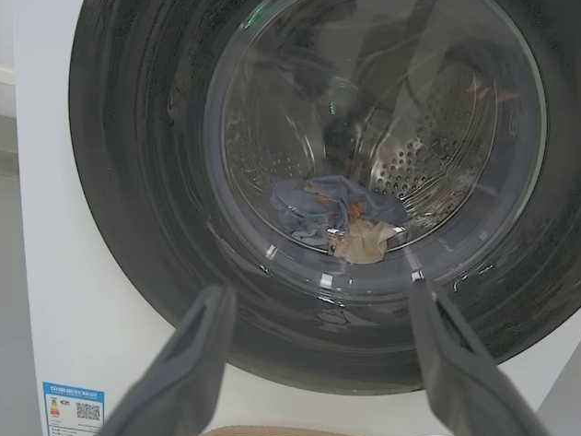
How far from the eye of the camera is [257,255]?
16.94 inches

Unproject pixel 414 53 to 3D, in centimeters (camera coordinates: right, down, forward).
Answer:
(10.5, -14.0, 36.9)

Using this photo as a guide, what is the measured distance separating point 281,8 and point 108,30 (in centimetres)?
12.3

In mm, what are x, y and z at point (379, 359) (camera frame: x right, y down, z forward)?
(84, 134, 417)

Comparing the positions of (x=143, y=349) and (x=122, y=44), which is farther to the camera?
(x=143, y=349)

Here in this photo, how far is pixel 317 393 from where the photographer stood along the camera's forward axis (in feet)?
1.465

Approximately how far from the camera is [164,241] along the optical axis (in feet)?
1.262

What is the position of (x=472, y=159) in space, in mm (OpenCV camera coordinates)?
(170, -54, 403)

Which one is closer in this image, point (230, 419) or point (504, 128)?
point (504, 128)

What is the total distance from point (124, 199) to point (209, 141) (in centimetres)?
8.1

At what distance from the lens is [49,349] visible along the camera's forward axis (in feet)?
1.578

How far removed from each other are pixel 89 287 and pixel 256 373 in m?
0.178

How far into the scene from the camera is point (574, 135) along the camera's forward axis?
32.7 centimetres

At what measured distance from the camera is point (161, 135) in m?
0.360

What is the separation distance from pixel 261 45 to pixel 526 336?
1.142 ft

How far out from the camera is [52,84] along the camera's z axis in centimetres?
35.6

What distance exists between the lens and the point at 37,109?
36.6 centimetres

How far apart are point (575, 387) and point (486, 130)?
680 millimetres

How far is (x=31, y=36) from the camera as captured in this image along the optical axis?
1.110 feet

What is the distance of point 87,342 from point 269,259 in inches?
8.12
